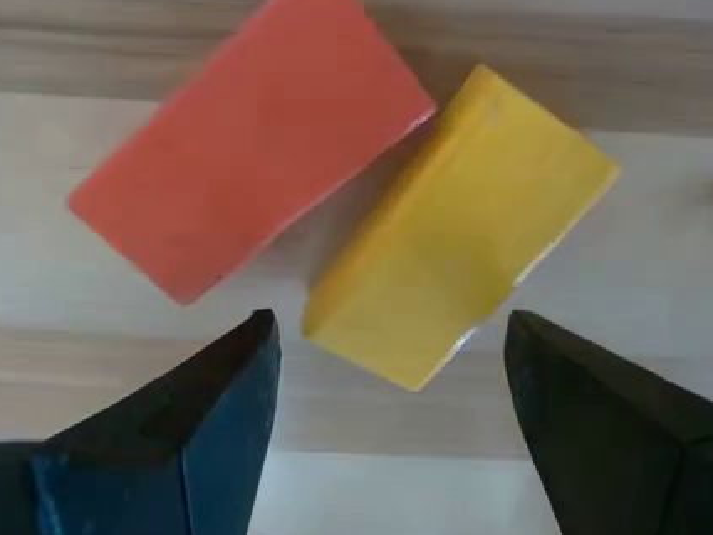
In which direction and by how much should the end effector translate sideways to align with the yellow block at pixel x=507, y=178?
Right by 1.8 cm.
